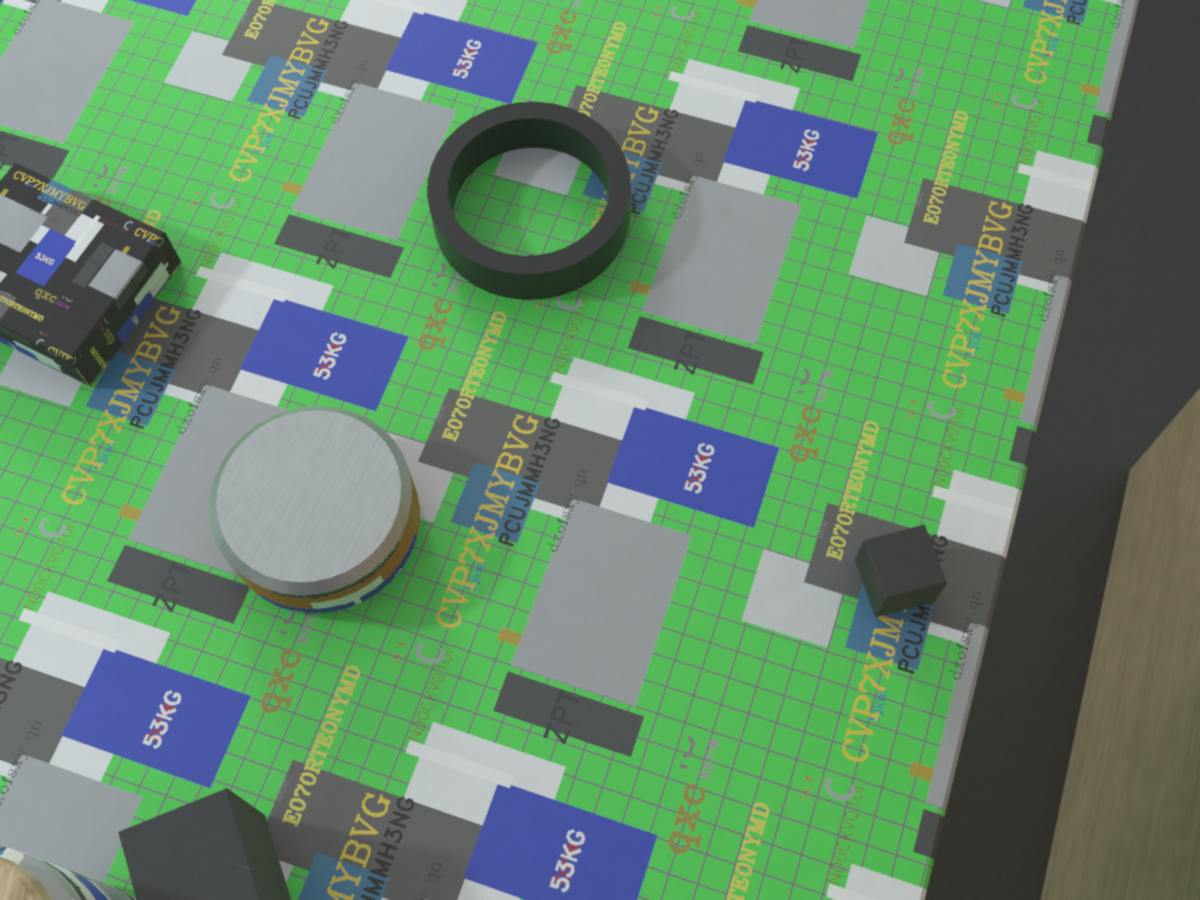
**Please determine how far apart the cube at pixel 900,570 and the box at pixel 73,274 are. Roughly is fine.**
39 centimetres

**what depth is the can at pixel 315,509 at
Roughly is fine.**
59 centimetres

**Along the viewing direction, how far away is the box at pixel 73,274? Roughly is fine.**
65 centimetres

